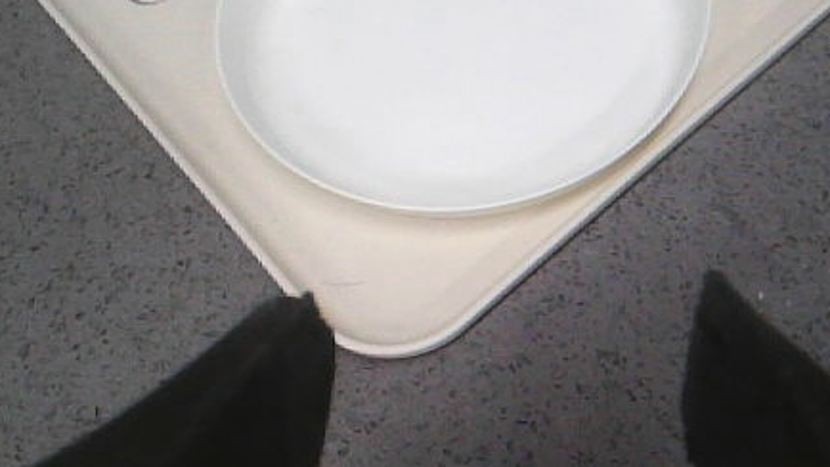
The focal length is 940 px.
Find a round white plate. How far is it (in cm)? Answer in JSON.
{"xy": [465, 18], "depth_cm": 36.5}
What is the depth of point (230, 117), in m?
0.35
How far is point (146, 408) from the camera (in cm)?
8.8
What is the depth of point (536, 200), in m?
0.31
